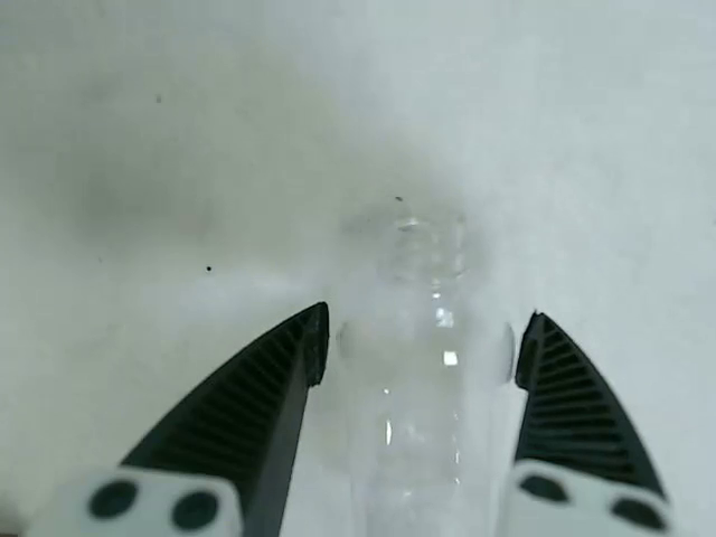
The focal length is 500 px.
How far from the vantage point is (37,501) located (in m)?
0.19

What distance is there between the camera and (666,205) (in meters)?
0.14

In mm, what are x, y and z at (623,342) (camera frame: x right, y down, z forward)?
(81, 24, 161)

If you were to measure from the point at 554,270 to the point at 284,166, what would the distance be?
8.6 centimetres

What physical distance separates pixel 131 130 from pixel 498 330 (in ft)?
0.40

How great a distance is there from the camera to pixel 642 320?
158mm

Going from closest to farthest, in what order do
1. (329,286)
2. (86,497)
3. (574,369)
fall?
(86,497), (574,369), (329,286)

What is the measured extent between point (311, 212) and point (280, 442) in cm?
7.0

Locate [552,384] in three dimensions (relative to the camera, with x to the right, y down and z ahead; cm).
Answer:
(3.7, 2.3, 10.3)

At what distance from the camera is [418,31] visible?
5.01 inches

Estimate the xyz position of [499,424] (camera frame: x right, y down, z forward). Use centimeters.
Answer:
(4.4, 5.2, 16.9)

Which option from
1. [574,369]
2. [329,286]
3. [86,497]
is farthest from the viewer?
[329,286]

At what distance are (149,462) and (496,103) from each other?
11.5 centimetres

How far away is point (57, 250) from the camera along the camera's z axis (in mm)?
152

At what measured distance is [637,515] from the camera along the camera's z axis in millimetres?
70

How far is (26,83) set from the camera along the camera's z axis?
0.13m

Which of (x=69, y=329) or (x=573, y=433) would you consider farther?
(x=69, y=329)

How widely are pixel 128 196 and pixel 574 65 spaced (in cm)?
12.7

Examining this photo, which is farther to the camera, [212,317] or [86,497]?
[212,317]

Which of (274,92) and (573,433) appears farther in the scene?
(274,92)

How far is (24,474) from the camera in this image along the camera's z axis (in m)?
0.19

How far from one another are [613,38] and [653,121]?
0.081 ft

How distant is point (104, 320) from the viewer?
0.531ft
